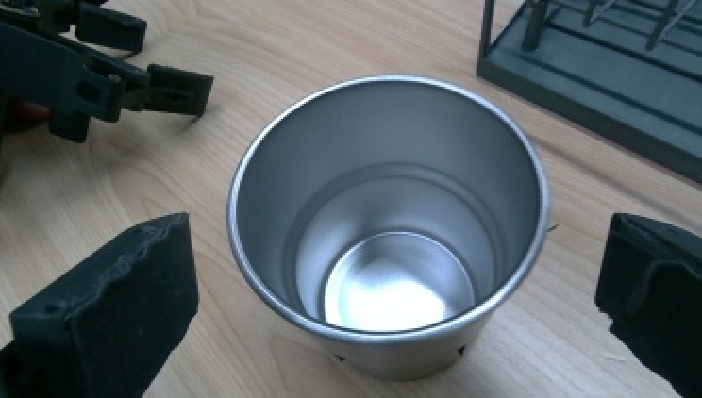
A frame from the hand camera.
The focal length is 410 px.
which is nearer, pixel 416,314 or pixel 448,349
Pixel 448,349, it seems.

In this image, which is closer: pixel 336,153 or pixel 485,314?
Pixel 485,314 is closer.

Depth check: is pixel 619,353 in front of pixel 657,298 from the camera's point of view?
nope

What's the distance between pixel 416,314 and pixel 485,314 (centimetres)?
Somewhere around 8.4 cm.

